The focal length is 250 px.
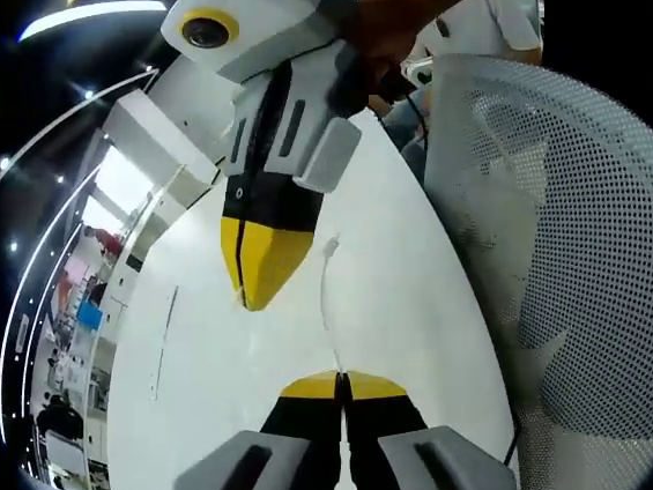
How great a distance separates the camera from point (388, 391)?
0.275 ft

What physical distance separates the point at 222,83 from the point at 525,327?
486.2 centimetres

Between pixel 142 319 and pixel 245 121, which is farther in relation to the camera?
pixel 142 319

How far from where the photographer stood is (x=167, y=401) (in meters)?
0.322

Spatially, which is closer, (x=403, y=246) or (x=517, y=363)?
(x=517, y=363)

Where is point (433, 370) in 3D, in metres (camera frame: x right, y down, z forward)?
(0.087, 0.102, 0.167)

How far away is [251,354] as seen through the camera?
11.11 inches

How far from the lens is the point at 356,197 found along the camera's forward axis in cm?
34.6

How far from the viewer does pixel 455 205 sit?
23.9 centimetres

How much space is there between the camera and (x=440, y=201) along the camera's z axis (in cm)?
26.5

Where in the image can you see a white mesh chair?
[573, 268]

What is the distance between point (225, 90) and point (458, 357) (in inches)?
189.57

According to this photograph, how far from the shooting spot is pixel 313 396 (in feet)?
0.261

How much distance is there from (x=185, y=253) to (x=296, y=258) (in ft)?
2.126

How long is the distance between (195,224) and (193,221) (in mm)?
54

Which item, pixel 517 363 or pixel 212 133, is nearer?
pixel 517 363

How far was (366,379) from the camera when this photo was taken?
0.321 feet

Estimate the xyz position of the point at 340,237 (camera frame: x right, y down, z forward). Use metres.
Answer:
(0.018, -0.010, 0.316)

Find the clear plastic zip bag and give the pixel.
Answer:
[328,286]

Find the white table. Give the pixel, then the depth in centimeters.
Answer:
[193,359], 34.2 centimeters
